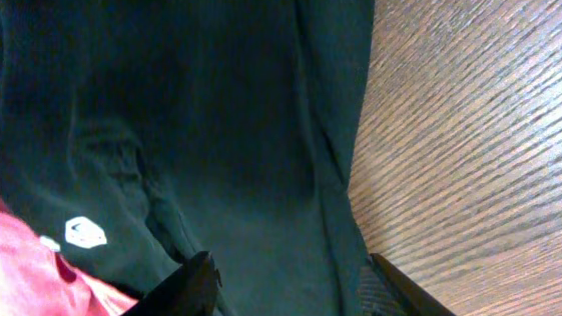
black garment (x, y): (240, 131)
